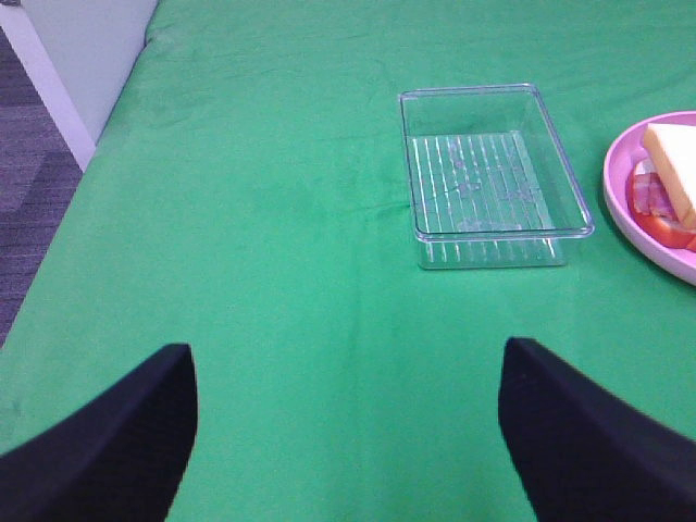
What is the remaining forward travel for the fingers to reach the cheese near 670,144? Use a full sentence.
Along the gripper's pointing direction, the cheese near 670,144 lies ahead of the fingertips by 13.5 inches.

how far left or right do the fingers have to go to be in line with the cheese near 670,144
Use a full sentence.
The sideways correction needed to align the end effector with the cheese near 670,144 is 10.8 inches right.

